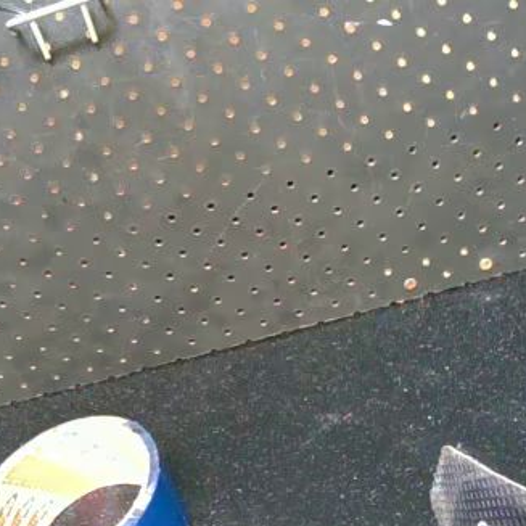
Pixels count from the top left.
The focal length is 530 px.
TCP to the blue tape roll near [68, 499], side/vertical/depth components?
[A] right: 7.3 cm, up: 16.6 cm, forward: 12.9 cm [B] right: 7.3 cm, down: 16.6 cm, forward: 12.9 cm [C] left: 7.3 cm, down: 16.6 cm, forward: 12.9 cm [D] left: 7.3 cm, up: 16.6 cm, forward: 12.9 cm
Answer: [C]
